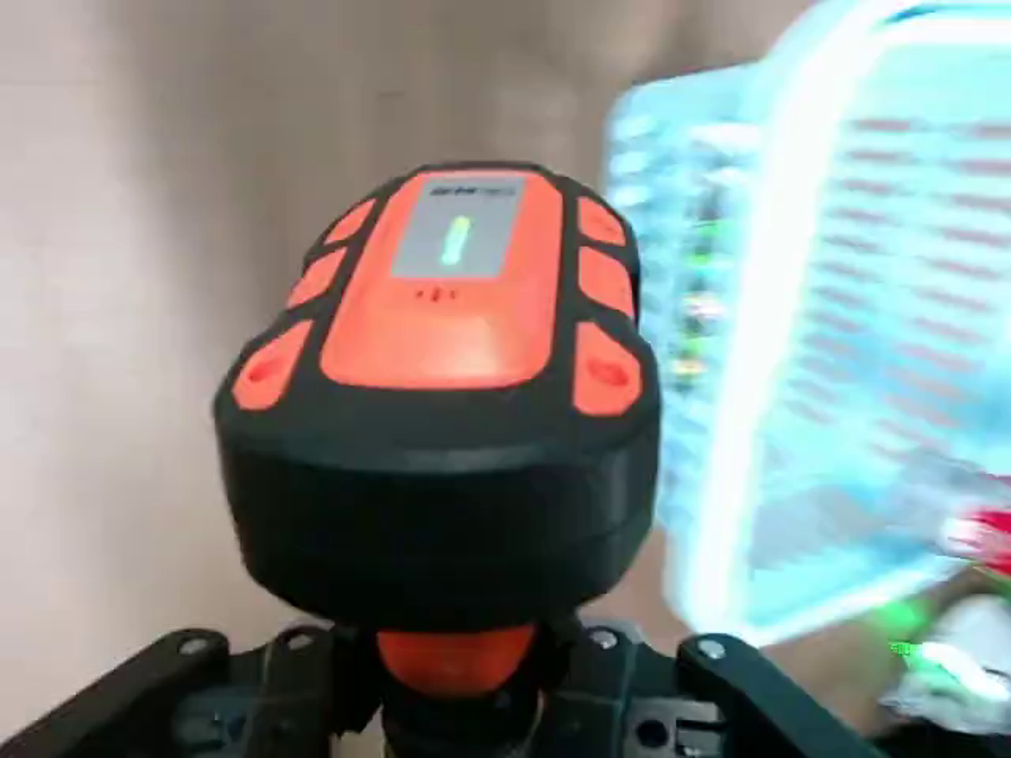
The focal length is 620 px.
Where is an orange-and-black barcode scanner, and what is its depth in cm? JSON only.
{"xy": [439, 422], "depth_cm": 7.2}
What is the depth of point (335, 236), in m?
0.111
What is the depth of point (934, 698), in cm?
80.9
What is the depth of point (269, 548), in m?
0.077
